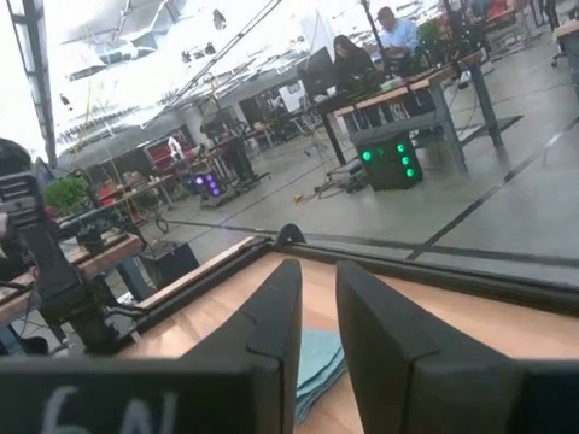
For the log: distance between point x=214, y=322 and point x=94, y=318, in cm? 23 cm
Which one's further back, point x=192, y=216 or point x=367, y=382? point x=192, y=216
Please tell me the depth of point x=214, y=322 as seen from the camera. (in cm) 63 cm
Determine whether point x=515, y=181 is located at a distance greater than 100 cm from the camera. yes
Point x=94, y=318 and point x=185, y=174: how much farther off is the second one, in cm? 454 cm
distance camera point x=382, y=185
(in cm) 367 cm
